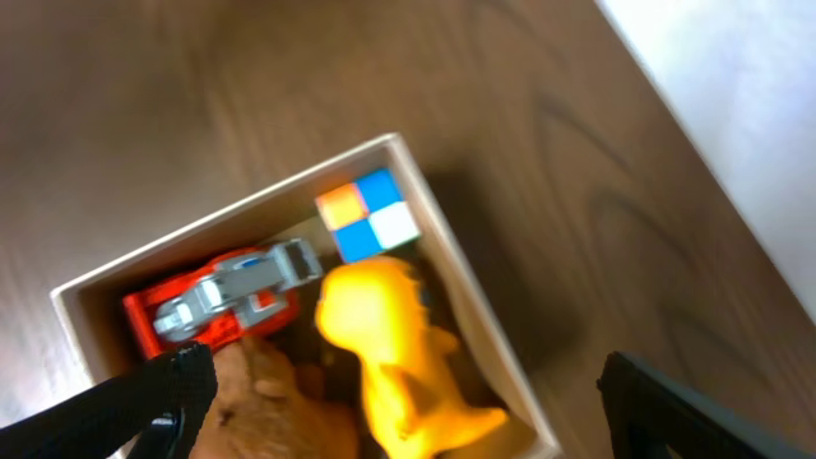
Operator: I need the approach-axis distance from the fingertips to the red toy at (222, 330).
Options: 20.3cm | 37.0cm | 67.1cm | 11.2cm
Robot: 11.2cm
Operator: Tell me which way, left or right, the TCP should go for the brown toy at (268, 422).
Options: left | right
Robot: left
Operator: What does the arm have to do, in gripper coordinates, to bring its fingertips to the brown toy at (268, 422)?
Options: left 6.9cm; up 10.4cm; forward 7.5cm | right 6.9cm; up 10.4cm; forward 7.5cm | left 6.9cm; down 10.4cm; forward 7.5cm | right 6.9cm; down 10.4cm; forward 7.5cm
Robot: left 6.9cm; down 10.4cm; forward 7.5cm
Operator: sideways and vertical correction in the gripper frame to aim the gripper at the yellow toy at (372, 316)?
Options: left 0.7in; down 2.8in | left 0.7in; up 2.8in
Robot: left 0.7in; down 2.8in
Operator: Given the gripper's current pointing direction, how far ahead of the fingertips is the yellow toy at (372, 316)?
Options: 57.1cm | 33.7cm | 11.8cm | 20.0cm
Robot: 11.8cm
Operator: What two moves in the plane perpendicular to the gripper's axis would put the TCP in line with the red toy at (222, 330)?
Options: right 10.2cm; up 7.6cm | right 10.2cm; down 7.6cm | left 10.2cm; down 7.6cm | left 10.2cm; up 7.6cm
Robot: left 10.2cm; down 7.6cm
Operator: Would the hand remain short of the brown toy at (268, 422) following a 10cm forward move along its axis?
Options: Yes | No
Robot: No
